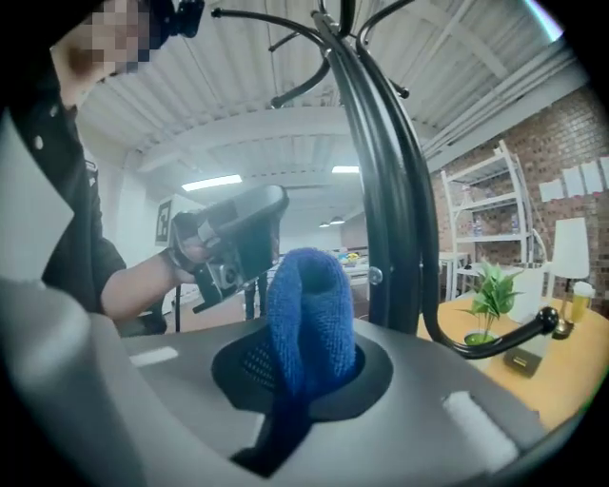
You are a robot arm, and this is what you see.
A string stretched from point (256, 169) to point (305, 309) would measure 3.76 m.
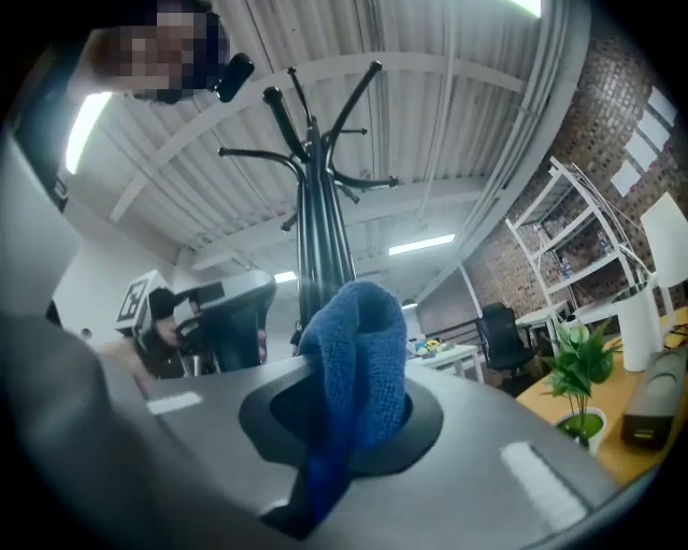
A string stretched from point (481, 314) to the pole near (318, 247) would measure 4.39 m.
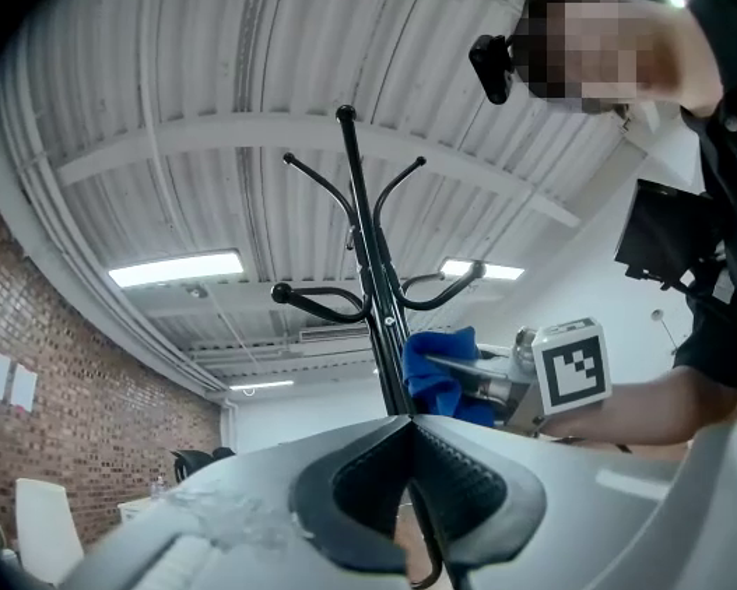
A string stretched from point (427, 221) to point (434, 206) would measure 0.20 m.
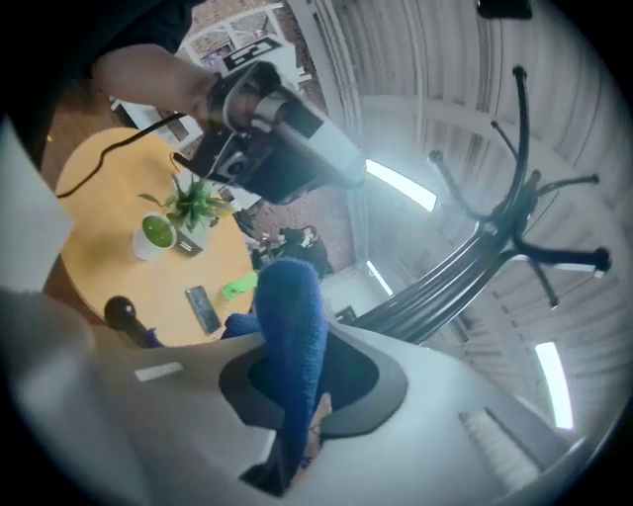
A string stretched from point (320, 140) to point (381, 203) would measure 3.27 m.
